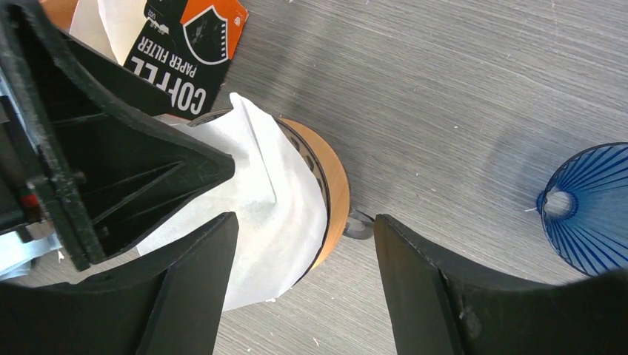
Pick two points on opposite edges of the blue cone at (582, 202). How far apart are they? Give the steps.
Real size ≈ 8.3 cm
Opposite edges: (582, 151), (582, 271)
Apparent size = 271 − 151 = 120 px
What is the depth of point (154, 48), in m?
0.25
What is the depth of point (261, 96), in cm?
34.6
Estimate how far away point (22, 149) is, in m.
0.10
